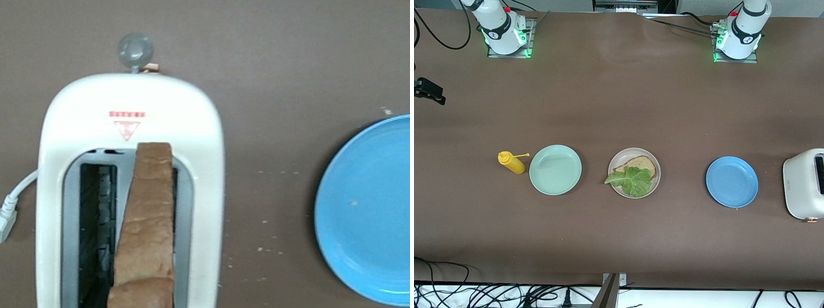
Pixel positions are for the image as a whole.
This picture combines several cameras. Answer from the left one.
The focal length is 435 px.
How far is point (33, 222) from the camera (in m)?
0.456
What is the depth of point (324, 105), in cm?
44.3
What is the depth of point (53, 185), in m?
0.288
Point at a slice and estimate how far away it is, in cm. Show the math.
Position in the image: (146, 252)
Endpoints: (114, 275), (173, 281)
Apparent size = sqrt((173 - 114)^2 + (281 - 275)^2) = 59 px
True size ≈ 1.9 cm
Depth = focal length * true size / apparent size = 435 * 1.9 / 59 = 14.0 cm
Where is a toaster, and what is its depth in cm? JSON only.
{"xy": [201, 168], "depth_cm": 29.1}
